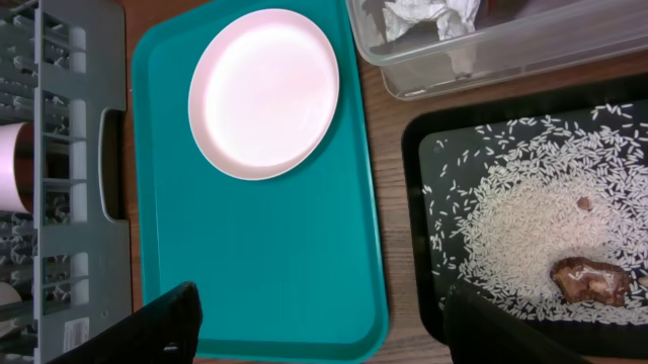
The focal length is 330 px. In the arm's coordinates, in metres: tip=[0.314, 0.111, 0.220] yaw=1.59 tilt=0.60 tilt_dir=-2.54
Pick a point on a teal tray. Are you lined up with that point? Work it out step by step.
Teal tray: pixel (270, 241)
Going straight down, the gripper lands at: (407, 232)
Error right in the picture ≈ -0.144 m
Error up in the picture ≈ -0.015 m
Picture right, in the arm's axes = (cos(yaw), sin(yaw)) = (cos(1.59), sin(1.59)) = (-0.019, 1.000)
Picture up, in the arm's axes = (-sin(yaw), cos(yaw)) = (-1.000, -0.019)
Move = error right · picture right + error up · picture up = -0.144 · (-0.019, 1.000) + (-0.015) · (-1.000, -0.019) = (0.018, -0.144) m
Goal = tip + move = (0.314, 0.111) + (0.018, -0.144) = (0.332, -0.033) m
Distance to move = √(0.018² + (-0.144)²) = 0.145 m
Lined up (within 0.02 m)? 0.145 ≥ 0.02, so no
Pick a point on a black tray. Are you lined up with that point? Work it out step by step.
Black tray: pixel (594, 339)
Going straight down, the gripper lands at: (407, 232)
Error right in the picture ≈ 0.140 m
Error up in the picture ≈ -0.076 m
Picture right, in the arm's axes = (cos(yaw), sin(yaw)) = (cos(1.59), sin(1.59)) = (-0.019, 1.000)
Picture up, in the arm's axes = (-sin(yaw), cos(yaw)) = (-1.000, -0.019)
Move = error right · picture right + error up · picture up = 0.140 · (-0.019, 1.000) + (-0.076) · (-1.000, -0.019) = (0.073, 0.141) m
Goal = tip + move = (0.314, 0.111) + (0.073, 0.141) = (0.387, 0.252) m
Distance to move = √(0.073² + 0.141²) = 0.159 m
Lined up (within 0.02 m)? 0.159 ≥ 0.02, so no
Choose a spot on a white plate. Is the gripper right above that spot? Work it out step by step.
White plate: pixel (264, 91)
Going straight down, the gripper lands at: (407, 232)
Error right in the picture ≈ -0.153 m
Error up in the picture ≈ 0.151 m
Picture right, in the arm's axes = (cos(yaw), sin(yaw)) = (cos(1.59), sin(1.59)) = (-0.019, 1.000)
Picture up, in the arm's axes = (-sin(yaw), cos(yaw)) = (-1.000, -0.019)
Move = error right · picture right + error up · picture up = -0.153 · (-0.019, 1.000) + 0.151 · (-1.000, -0.019) = (-0.148, -0.156) m
Goal = tip + move = (0.314, 0.111) + (-0.148, -0.156) = (0.166, -0.045) m
Distance to move = √((-0.148)² + (-0.156)²) = 0.215 m
Lined up (within 0.02 m)? 0.215 ≥ 0.02, so no
